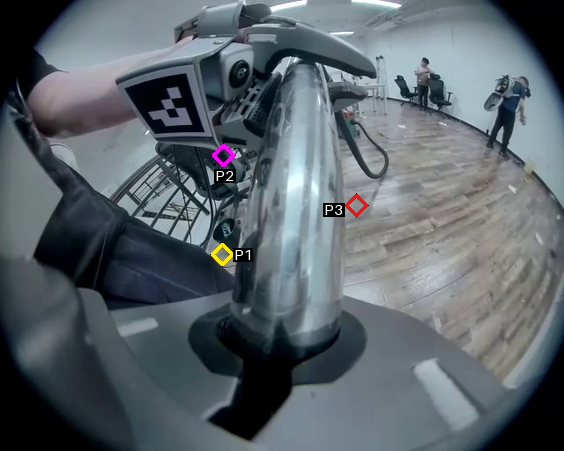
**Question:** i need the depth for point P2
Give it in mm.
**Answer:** 966

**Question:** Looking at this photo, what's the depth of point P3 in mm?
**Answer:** 1010

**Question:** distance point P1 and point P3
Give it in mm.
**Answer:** 1284

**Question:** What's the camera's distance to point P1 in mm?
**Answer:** 1222

